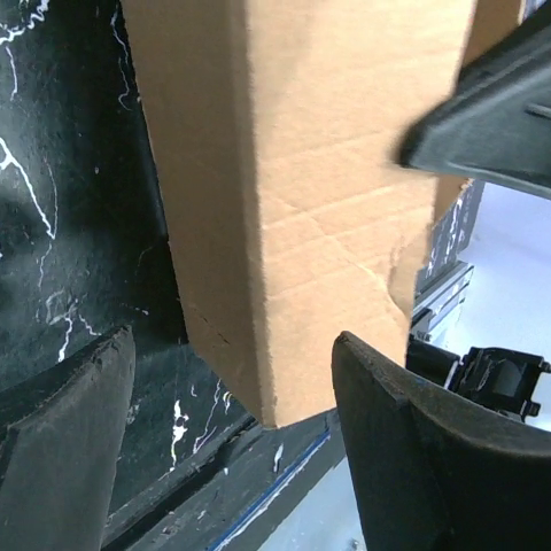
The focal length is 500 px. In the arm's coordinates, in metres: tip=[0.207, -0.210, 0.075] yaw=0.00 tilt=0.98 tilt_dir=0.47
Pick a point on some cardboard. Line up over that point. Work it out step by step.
Cardboard: pixel (289, 86)
Going straight down, the gripper lands at: (97, 280)
Error right in the picture ≈ 0.012 m
Error up in the picture ≈ 0.071 m
Picture right, in the arm's axes = (cos(yaw), sin(yaw)) = (cos(0.00), sin(0.00)) = (1.000, 0.000)
Picture up, in the arm's axes = (-sin(yaw), cos(yaw)) = (0.000, 1.000)
Move = error right · picture right + error up · picture up = 0.012 · (1.000, 0.000) + 0.071 · (0.000, 1.000) = (0.012, 0.071) m
New position = tip + move = (0.207, -0.210) + (0.012, 0.071) = (0.219, -0.139) m
Length of the move = √(0.012² + 0.071²) = 0.072 m
Already lined up (within 0.02 m)? 0.072 ≥ 0.02, so no
